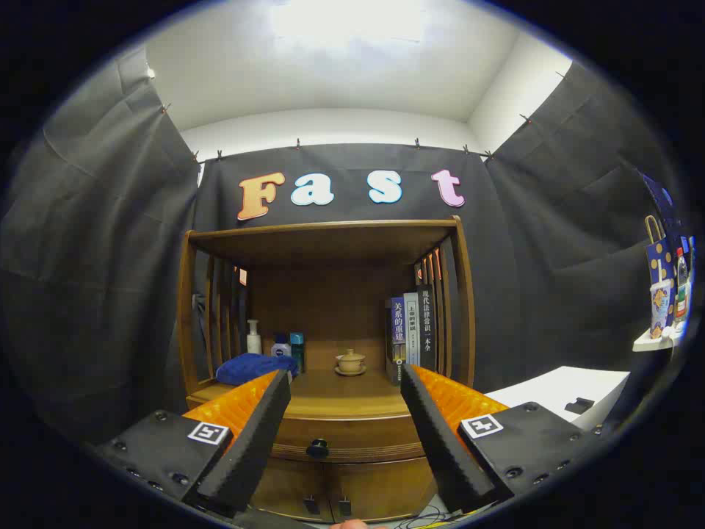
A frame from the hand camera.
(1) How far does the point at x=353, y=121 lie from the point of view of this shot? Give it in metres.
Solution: 1.755 metres from the camera.
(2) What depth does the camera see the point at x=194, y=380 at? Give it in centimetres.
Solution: Around 37.4 centimetres.
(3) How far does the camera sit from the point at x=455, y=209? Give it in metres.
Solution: 1.273 metres or so.
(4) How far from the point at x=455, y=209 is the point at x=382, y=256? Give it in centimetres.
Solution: I get 84.6 centimetres.
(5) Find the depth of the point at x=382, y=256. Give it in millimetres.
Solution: Roughly 693 millimetres from the viewpoint.
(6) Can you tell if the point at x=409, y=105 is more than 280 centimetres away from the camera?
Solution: no
